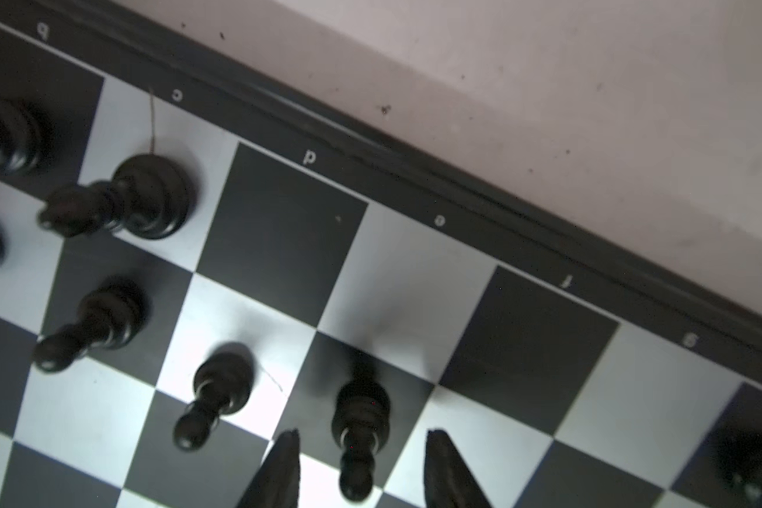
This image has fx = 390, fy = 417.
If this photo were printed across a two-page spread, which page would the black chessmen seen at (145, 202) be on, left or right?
Left
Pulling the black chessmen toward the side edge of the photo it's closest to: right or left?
Left
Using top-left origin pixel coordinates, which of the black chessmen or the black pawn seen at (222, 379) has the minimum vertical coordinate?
The black chessmen
